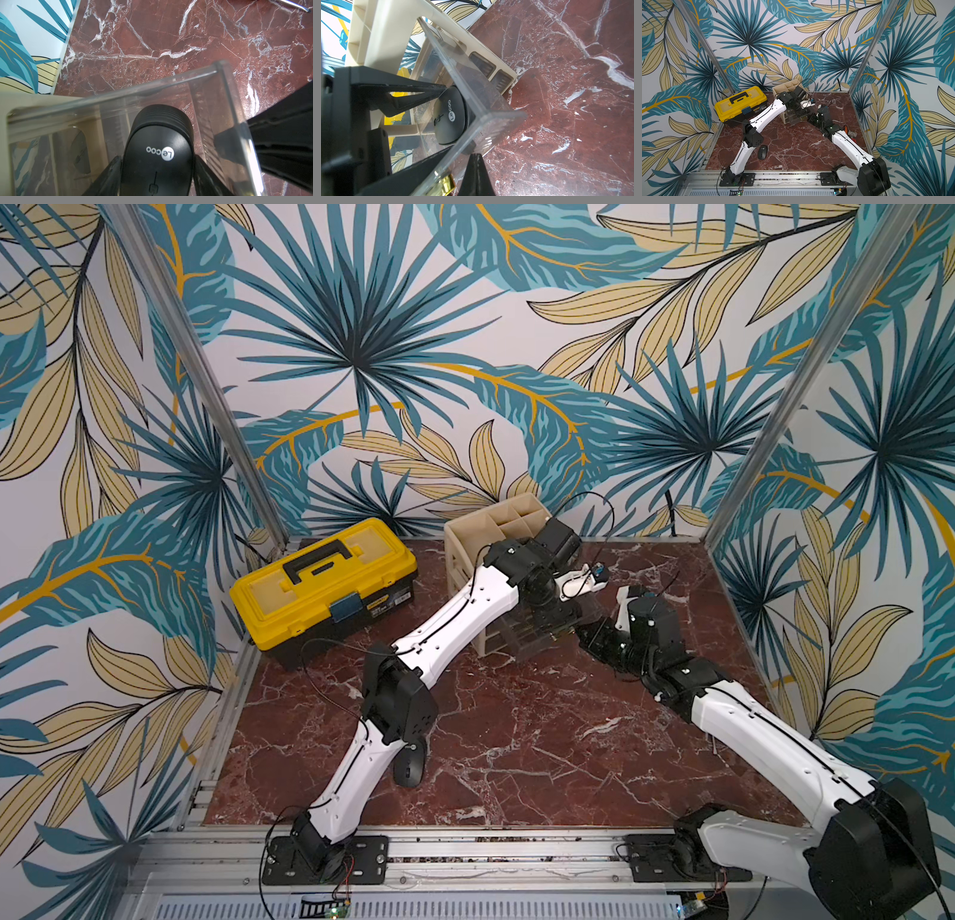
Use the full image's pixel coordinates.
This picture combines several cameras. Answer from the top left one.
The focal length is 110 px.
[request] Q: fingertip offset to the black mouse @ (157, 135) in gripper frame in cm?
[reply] Approximately 0.1cm to the right, 2.6cm up and 0.0cm back.
